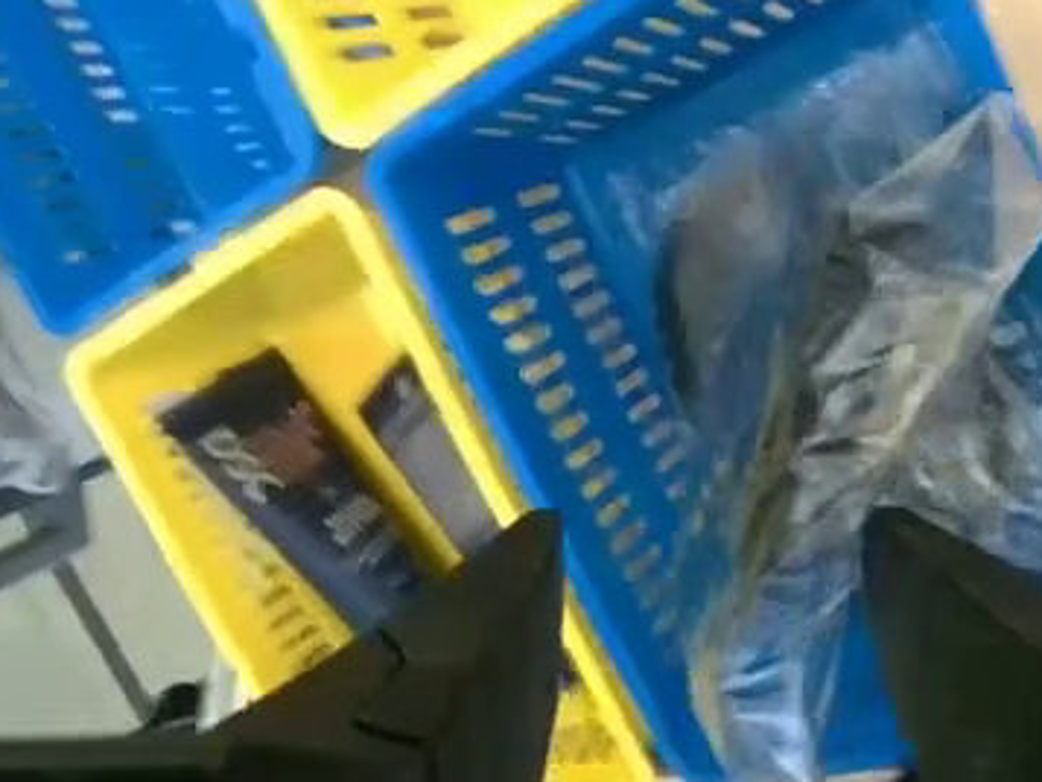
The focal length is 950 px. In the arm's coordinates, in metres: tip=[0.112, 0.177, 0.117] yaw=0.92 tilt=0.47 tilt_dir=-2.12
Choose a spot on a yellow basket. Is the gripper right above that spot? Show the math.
Yellow basket: pixel (302, 290)
Where the gripper would land: (919, 283)
Gap right in the image: about -0.151 m
Gap up in the image: about -0.015 m
Image right, in the arm's axes = (cos(yaw), sin(yaw)) = (cos(0.92), sin(0.92)) = (0.606, 0.796)
Image up, in the arm's axes = (-sin(yaw), cos(yaw)) = (-0.796, 0.606)
Move = gap right * image right + gap up * image up = -0.151 * (0.606, 0.796) + (-0.015) * (-0.796, 0.606) = (-0.080, -0.129) m
New position = tip + move = (0.112, 0.177) + (-0.080, -0.129) = (0.032, 0.048) m
Distance to move = sqrt((-0.080)^2 + (-0.129)^2) = 0.152 m
Lined up (within 0.02 m)? 0.152 >= 0.02, so no
